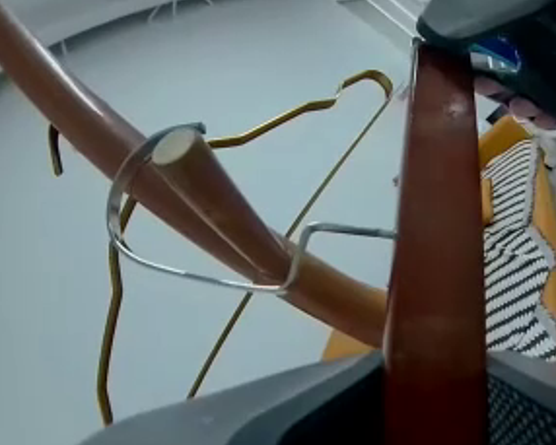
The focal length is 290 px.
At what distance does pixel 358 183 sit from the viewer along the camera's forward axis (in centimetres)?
159.1

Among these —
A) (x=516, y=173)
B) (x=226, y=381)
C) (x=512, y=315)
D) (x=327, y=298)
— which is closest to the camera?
(x=327, y=298)

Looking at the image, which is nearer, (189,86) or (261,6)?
(189,86)

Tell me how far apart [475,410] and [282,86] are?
1.976 m

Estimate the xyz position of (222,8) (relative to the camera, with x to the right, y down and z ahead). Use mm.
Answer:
(-549, -1570, 2097)

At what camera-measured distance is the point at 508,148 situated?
137.9 cm

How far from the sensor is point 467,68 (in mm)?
108

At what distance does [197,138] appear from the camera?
92mm

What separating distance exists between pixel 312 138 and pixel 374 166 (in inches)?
15.91

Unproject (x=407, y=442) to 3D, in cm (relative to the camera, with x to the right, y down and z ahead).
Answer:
(3.6, 7.7, 8.2)

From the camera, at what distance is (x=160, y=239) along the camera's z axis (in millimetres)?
1216

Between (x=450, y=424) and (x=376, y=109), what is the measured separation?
220.9 centimetres

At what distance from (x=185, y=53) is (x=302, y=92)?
746mm

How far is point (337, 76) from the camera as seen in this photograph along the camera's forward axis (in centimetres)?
206.5

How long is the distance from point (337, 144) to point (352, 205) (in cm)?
41.4

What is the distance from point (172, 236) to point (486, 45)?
1244 mm

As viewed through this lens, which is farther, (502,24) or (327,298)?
(327,298)

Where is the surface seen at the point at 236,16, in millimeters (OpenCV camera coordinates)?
(-433, -1508, 2093)

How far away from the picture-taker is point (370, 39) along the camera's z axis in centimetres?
265.9

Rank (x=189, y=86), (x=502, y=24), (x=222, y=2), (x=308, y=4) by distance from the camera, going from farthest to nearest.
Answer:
1. (x=308, y=4)
2. (x=222, y=2)
3. (x=189, y=86)
4. (x=502, y=24)

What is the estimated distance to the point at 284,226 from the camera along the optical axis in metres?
1.364

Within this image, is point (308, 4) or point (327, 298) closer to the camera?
point (327, 298)

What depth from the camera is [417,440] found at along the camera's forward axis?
82 mm
